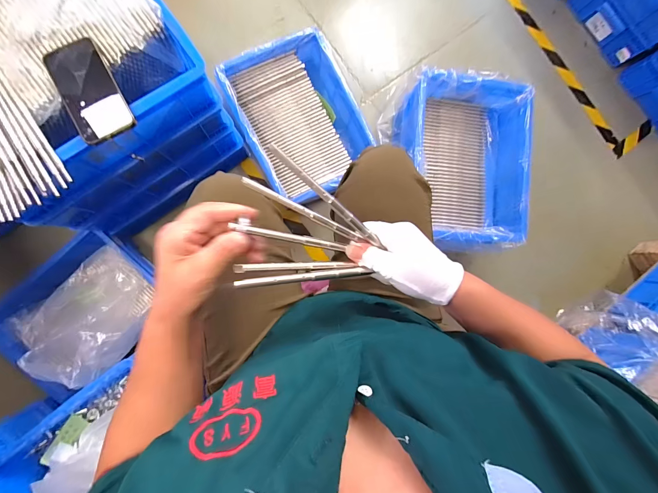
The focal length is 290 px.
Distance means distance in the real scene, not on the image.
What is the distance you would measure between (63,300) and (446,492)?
81.7 centimetres

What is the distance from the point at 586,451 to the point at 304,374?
18.2 centimetres

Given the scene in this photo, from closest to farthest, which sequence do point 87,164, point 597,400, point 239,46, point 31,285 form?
point 597,400 < point 87,164 < point 31,285 < point 239,46

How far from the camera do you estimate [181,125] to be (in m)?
0.54

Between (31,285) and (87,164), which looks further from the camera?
(31,285)

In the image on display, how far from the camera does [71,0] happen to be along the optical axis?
0.43 m

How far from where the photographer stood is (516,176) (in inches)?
29.49

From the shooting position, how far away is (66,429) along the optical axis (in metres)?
0.53

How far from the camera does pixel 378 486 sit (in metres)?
0.16

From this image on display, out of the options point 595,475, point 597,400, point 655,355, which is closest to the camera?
point 595,475

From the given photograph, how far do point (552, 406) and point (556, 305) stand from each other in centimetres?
138.3

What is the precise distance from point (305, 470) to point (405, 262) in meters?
0.20

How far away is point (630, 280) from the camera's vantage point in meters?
0.97

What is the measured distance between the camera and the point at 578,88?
3.065ft

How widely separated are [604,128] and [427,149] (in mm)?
661

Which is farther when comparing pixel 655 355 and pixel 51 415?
pixel 655 355

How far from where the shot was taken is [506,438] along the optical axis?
17.9cm

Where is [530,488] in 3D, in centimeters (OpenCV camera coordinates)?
(9.5, 11.4, 13.7)

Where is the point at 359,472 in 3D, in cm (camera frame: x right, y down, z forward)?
(1.8, 13.3, 17.2)

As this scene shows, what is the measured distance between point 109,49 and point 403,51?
82.1 centimetres

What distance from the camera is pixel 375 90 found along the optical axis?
2.951 feet

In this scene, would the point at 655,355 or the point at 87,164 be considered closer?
the point at 87,164

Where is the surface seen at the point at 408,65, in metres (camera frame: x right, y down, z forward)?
(0.245, -0.558, 0.899)
